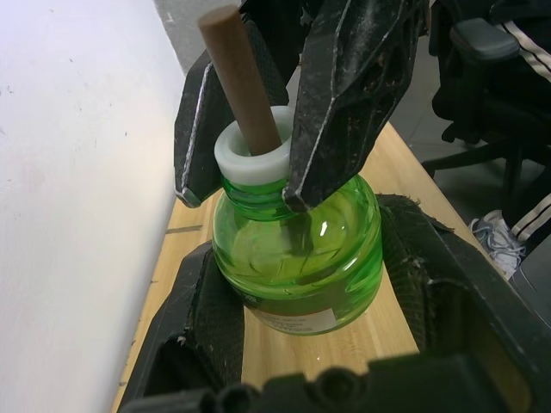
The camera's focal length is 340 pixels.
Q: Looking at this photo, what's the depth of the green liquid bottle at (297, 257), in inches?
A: Around 2.8 inches.
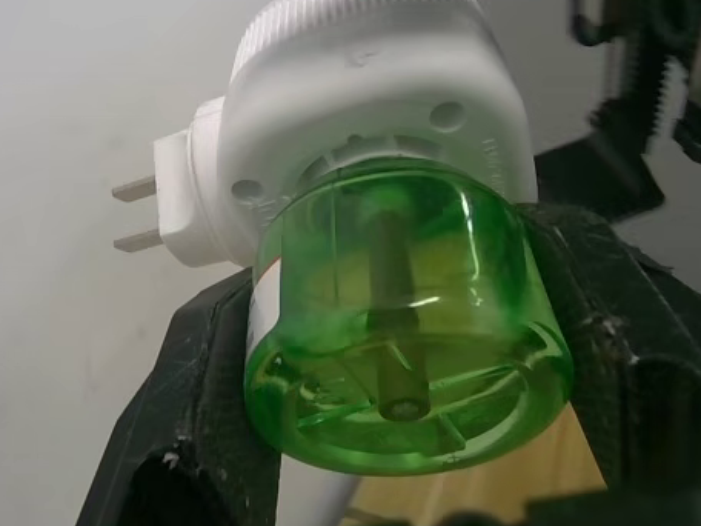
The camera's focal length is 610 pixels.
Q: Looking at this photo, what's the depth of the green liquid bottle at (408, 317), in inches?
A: Around 2.7 inches.
